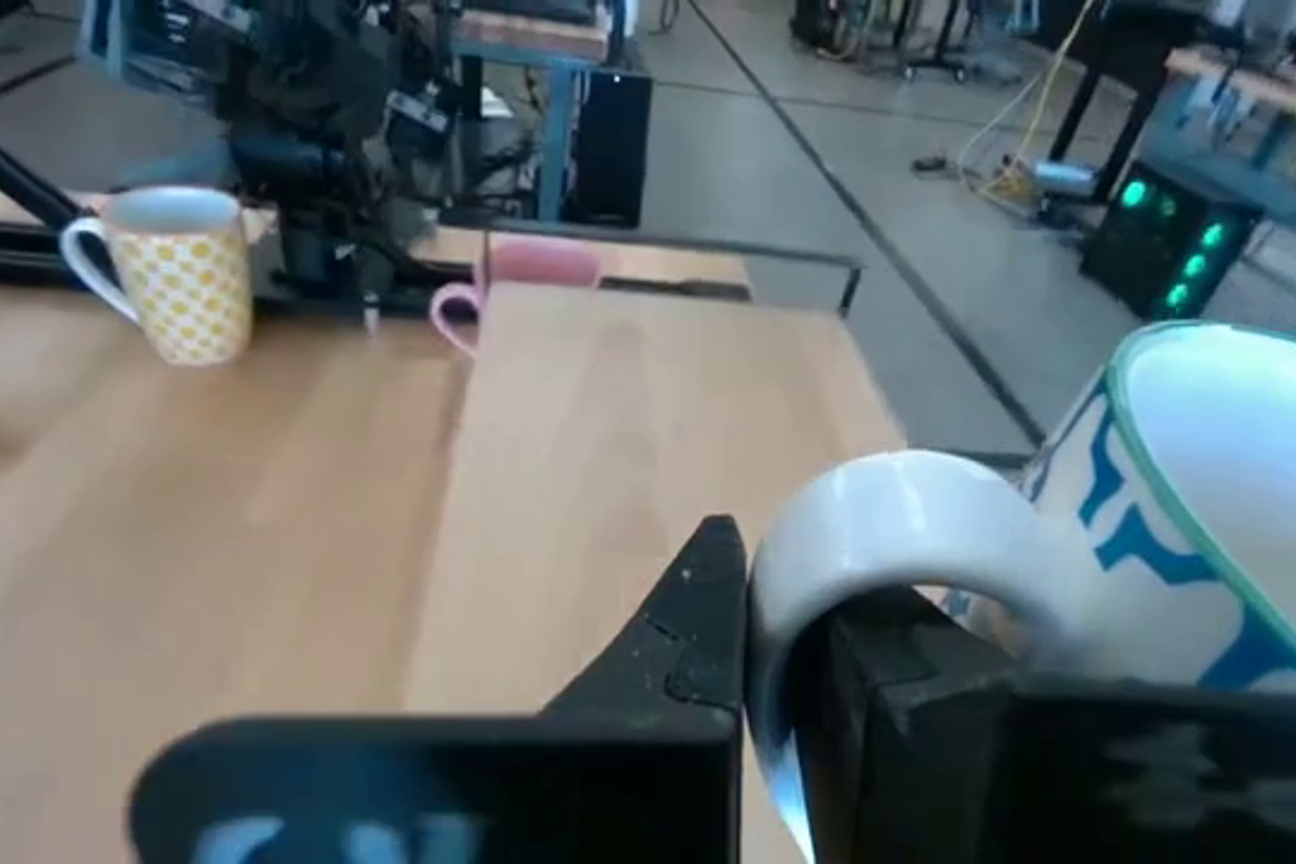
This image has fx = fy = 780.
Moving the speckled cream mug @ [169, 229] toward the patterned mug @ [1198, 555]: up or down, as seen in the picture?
down
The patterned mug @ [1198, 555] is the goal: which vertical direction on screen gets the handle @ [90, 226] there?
down
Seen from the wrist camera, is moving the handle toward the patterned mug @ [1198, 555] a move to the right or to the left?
right
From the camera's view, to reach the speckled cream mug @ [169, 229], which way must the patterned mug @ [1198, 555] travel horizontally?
left
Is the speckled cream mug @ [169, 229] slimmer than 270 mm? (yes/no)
Yes.
